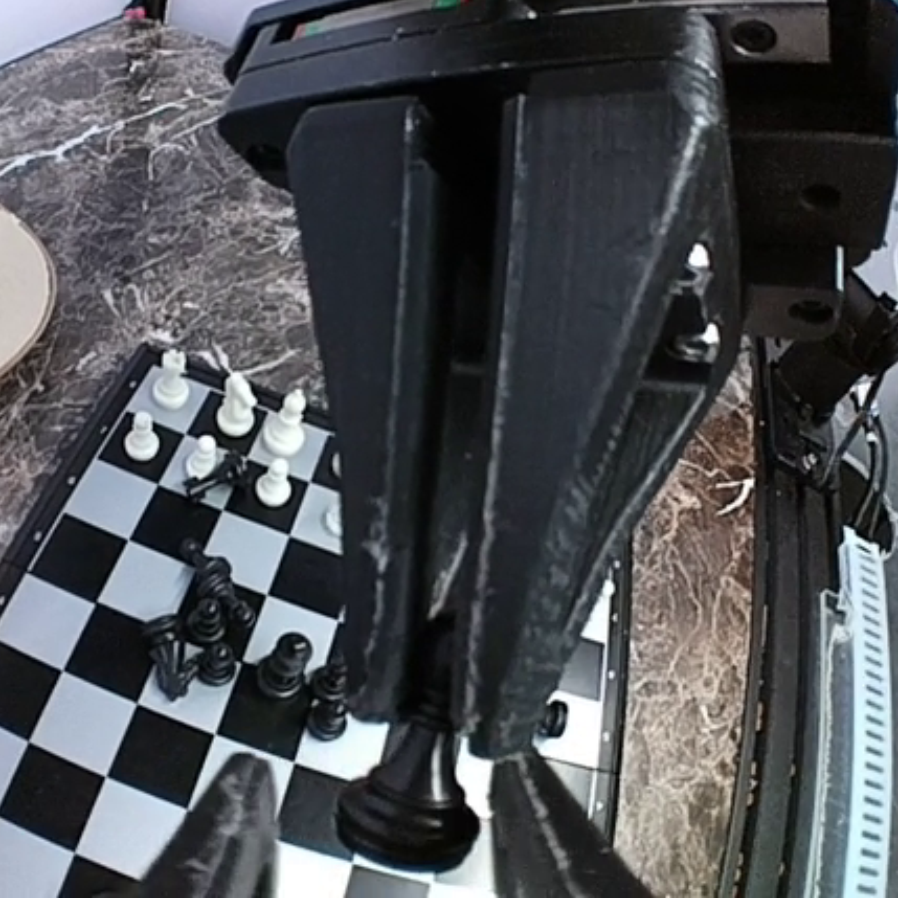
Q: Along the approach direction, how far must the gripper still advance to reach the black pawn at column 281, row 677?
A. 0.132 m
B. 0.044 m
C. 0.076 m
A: A.
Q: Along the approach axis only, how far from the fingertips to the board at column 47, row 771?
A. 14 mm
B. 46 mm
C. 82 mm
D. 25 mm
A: C.
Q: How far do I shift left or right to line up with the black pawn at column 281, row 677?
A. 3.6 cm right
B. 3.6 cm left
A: B.
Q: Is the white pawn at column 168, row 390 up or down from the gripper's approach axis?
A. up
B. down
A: B.
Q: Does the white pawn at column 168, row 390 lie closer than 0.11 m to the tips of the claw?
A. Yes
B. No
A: B.
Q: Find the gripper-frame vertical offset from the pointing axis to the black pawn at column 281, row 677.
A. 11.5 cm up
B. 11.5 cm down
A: B.
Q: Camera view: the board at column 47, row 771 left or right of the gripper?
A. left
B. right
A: A.
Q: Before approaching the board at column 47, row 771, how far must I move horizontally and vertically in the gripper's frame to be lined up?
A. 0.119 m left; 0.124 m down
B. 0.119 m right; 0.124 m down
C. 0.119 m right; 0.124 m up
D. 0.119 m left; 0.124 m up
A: A.
